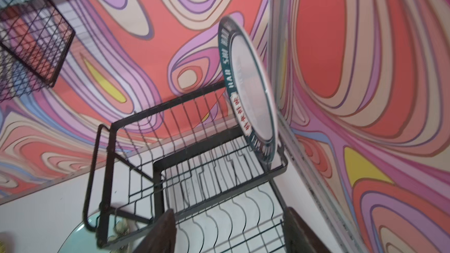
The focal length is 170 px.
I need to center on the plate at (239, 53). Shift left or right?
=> right
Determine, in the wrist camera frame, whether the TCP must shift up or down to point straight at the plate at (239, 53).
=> up
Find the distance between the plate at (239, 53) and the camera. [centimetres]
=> 26.7
